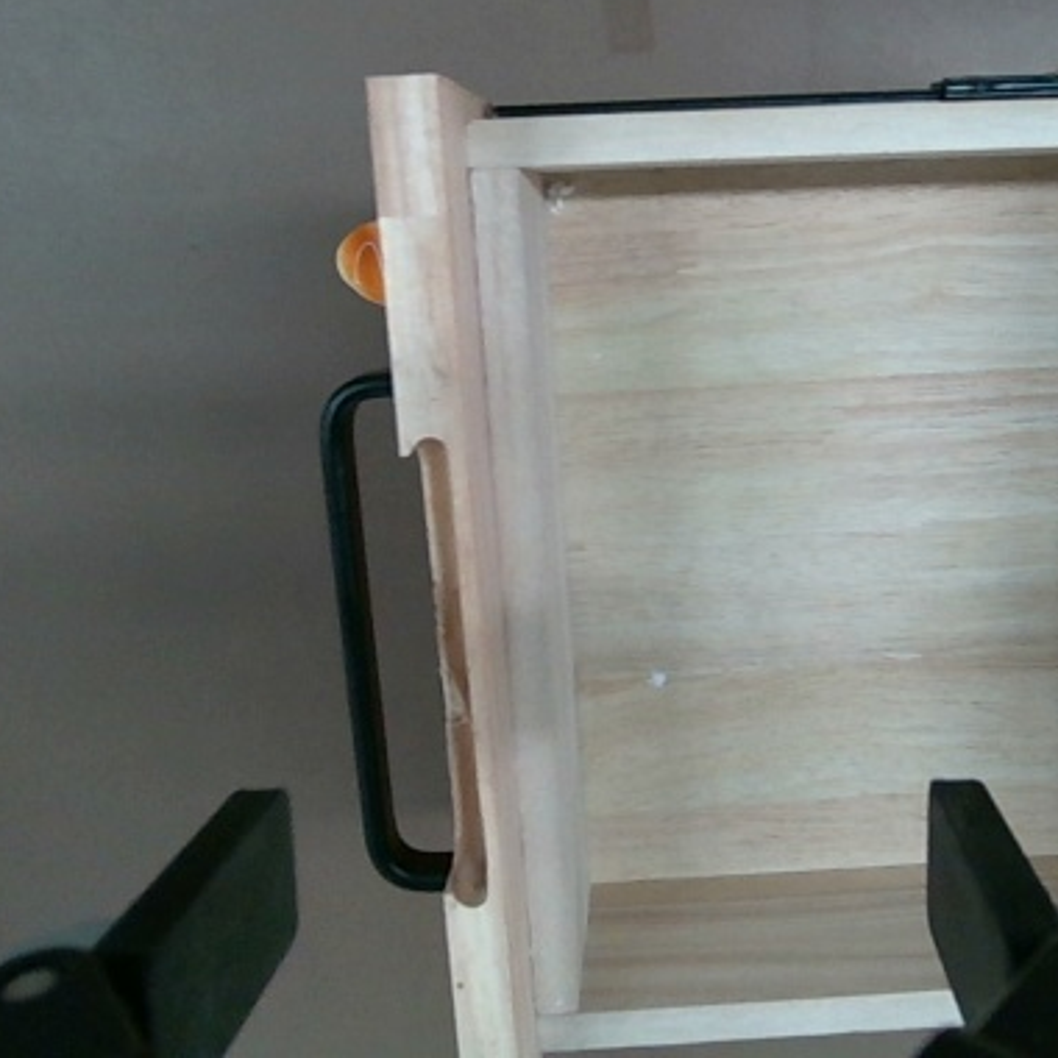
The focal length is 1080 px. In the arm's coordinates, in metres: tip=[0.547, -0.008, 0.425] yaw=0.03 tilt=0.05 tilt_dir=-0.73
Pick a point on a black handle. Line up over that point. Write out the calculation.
Black handle: pixel (419, 870)
Going straight down, the gripper lands at: (625, 437)
Gap right in the image ≈ -0.068 m
Gap up in the image ≈ -0.126 m
Image right, in the arm's axes = (cos(yaw), sin(yaw)) = (cos(0.03), sin(0.03)) = (1.000, 0.030)
Image up, in the arm's axes = (-sin(yaw), cos(yaw)) = (-0.030, 1.000)
Move = gap right × image right + gap up × image up = -0.068 × (1.000, 0.030) + (-0.126) × (-0.030, 1.000) = (-0.064, -0.128) m
Goal = tip + move = (0.547, -0.008) + (-0.064, -0.128) = (0.483, -0.136) m
Distance to move = √((-0.064)² + (-0.128)²) = 0.143 m
Lined up already (within 0.02 m)? 0.143 ≥ 0.02, so no
